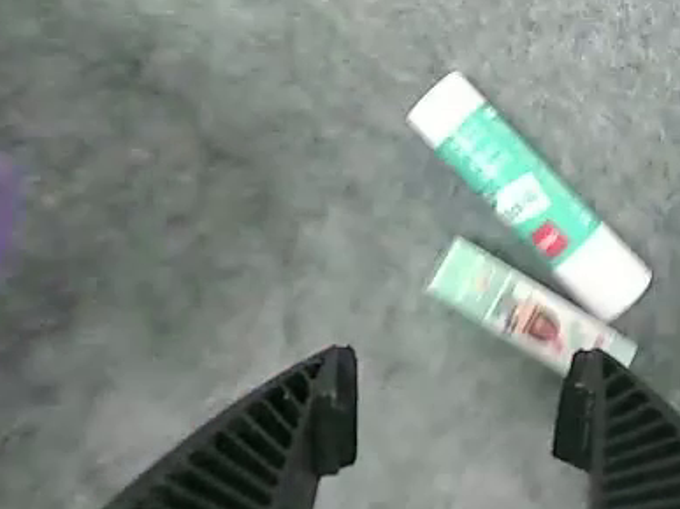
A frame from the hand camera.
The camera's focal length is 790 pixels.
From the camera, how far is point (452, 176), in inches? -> 9.2 in
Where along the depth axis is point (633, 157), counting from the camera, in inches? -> 9.4 in
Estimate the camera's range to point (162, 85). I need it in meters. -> 0.231 m
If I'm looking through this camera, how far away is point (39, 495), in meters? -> 0.215 m
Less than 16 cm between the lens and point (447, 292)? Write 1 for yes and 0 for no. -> 0
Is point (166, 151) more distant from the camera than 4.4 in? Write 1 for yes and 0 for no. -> 1
